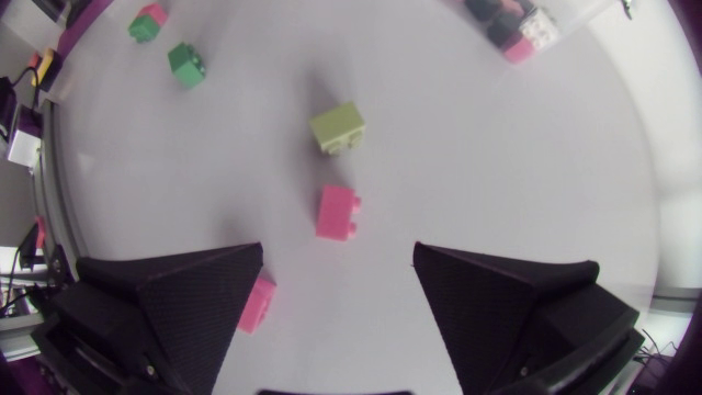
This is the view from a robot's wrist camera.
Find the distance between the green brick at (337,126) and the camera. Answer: 15.3 centimeters
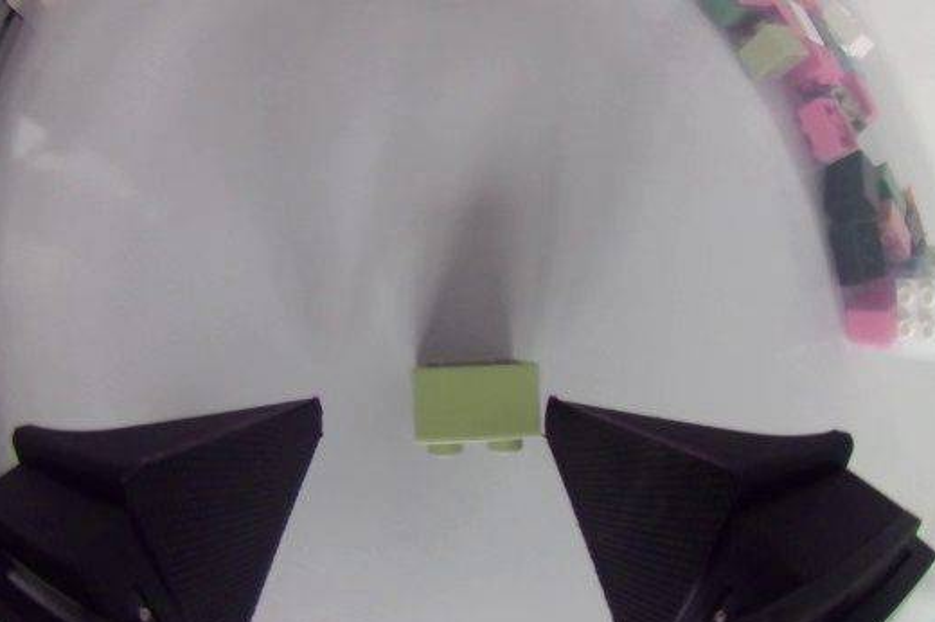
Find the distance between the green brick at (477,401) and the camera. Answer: 9.8 centimeters
